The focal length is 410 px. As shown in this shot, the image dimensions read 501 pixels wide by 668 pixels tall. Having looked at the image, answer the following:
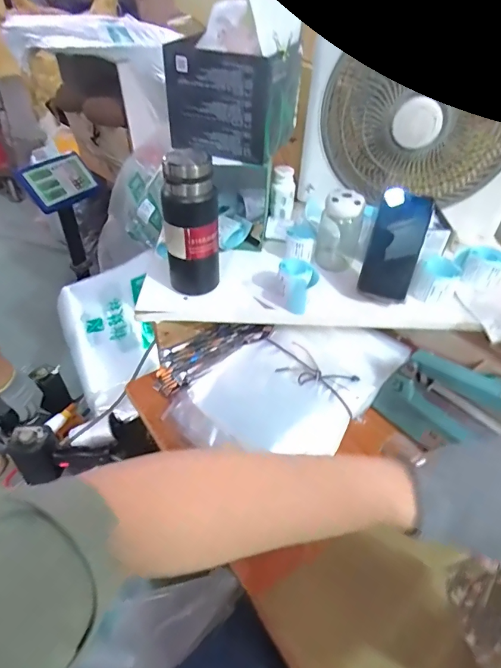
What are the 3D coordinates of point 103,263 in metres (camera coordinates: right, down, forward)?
(-0.553, -0.266, 1.545)

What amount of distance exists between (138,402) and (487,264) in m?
0.623

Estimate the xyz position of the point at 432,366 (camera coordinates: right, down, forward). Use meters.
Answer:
(0.265, 0.047, 0.597)

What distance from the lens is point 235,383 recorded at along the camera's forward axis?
62.5 centimetres

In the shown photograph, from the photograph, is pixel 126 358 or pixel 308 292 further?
pixel 126 358

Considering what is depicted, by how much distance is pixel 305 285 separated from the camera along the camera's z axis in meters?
0.637

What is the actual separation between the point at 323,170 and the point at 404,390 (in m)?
0.457

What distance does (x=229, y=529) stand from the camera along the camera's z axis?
26.3 cm

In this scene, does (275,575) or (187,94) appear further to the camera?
(187,94)

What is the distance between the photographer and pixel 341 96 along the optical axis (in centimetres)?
72.3

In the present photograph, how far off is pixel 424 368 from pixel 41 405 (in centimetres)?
93.7

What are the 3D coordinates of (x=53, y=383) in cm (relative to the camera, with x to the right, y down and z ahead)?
(-52.0, 13.1, 108.2)

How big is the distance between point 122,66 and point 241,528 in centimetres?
128.7

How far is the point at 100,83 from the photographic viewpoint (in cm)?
131.3

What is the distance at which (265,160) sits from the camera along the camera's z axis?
671 mm

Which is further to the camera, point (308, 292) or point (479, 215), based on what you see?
point (479, 215)

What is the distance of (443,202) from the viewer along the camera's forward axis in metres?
0.773

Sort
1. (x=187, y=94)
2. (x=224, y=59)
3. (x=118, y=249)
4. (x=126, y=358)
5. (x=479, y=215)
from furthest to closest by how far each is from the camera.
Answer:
(x=118, y=249), (x=126, y=358), (x=479, y=215), (x=187, y=94), (x=224, y=59)

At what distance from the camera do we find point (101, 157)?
148.3 cm

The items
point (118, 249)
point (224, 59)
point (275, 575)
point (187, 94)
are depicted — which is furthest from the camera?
point (118, 249)

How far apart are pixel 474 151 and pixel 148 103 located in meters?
0.991

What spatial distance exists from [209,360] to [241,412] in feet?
0.372

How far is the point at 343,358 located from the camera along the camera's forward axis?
2.161 ft
